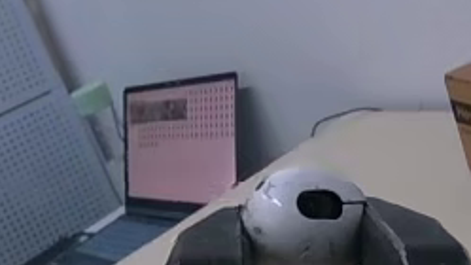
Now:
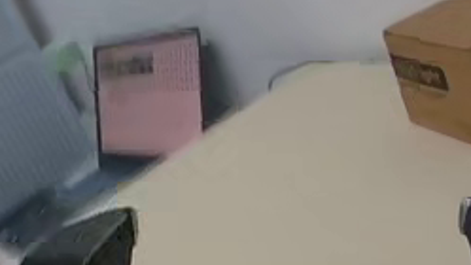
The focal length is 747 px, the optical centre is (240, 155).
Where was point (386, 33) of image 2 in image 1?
[448, 77]
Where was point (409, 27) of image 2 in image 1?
out of view
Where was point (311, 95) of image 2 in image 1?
[357, 144]
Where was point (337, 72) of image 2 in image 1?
[385, 121]
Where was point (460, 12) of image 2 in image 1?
out of view
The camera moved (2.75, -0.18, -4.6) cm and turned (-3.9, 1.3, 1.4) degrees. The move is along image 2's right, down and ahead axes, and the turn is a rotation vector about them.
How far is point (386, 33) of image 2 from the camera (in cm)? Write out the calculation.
Match in image 1: (448, 77)
Lens distortion: small
Corrected for the turn = (448, 77) rotated by (3.9, -1.3, -1.4) degrees = (429, 21)
Parallax in x = 429 − 386 = 43 px
Pixels from centre = 429 − 240 = 189 px
Depth = (focal length × move right − pixels from centre × move ahead) ÷ parallax = (747 × 2.75 − 189 × (-4.6)) ÷ 43 = (2054.25 − (-869.4)) ÷ 43 = 2923.65 ÷ 43 = 68.0 cm
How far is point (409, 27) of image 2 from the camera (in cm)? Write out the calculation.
Match in image 1: out of view, so can't triangulate
Depth ≈ 65.6 cm
